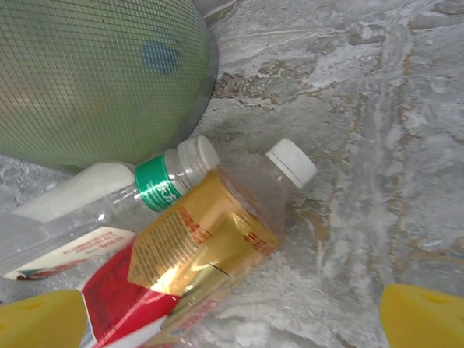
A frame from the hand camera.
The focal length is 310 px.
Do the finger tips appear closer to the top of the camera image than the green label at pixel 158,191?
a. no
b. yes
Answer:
a
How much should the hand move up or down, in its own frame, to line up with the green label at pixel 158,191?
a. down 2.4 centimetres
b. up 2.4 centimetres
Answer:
a
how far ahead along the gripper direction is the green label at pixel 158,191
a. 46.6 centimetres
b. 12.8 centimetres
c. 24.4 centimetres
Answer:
b
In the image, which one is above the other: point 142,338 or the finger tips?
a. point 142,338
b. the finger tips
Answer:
b
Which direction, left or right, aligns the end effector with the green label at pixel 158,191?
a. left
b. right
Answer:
a
